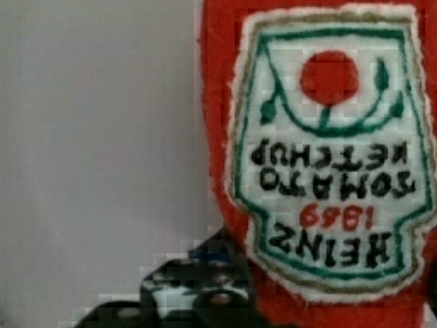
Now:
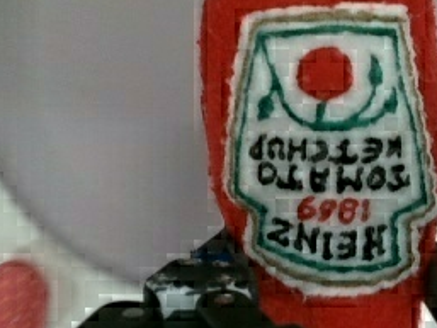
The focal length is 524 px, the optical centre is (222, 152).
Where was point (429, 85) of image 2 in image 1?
moved
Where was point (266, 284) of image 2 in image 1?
moved
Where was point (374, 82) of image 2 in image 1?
moved
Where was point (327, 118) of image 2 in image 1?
moved
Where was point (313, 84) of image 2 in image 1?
moved
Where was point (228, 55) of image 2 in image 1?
moved
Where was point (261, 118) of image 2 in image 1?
moved
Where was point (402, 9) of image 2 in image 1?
moved
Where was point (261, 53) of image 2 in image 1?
moved
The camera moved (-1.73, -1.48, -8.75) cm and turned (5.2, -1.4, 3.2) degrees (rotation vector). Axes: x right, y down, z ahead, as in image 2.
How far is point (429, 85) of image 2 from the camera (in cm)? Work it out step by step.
Match in image 1: it moved, so can't triangulate
Estimated depth: about 14.3 cm
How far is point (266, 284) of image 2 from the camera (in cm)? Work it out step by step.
Match in image 1: it moved, so can't triangulate
Estimated depth: about 14.4 cm
